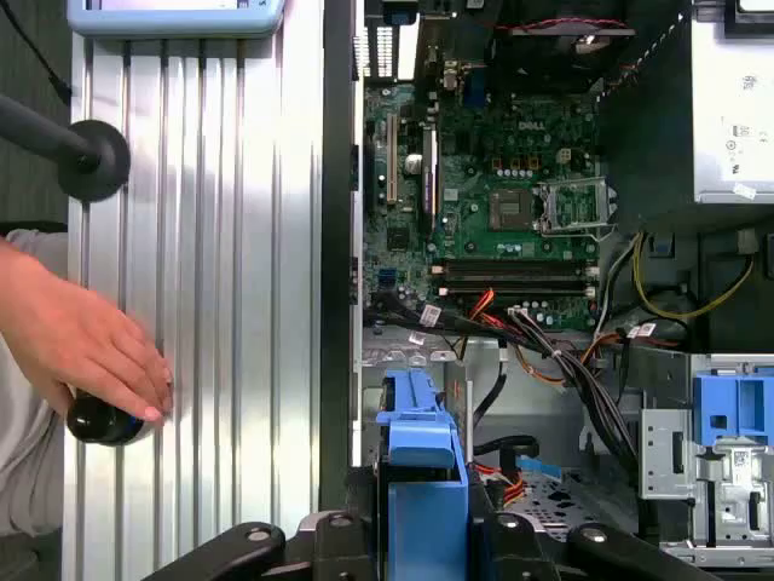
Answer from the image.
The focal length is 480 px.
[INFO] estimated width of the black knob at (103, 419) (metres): 0.03
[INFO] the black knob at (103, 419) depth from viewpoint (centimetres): 43
